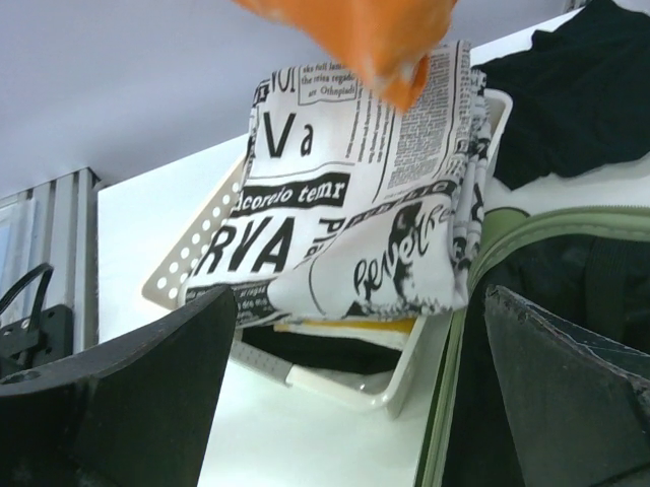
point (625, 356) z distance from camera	8 centimeters
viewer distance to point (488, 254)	25 centimeters
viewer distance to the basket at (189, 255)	37 centimeters
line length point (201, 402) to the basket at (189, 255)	26 centimeters
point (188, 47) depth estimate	52 centimeters
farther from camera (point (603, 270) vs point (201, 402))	point (603, 270)
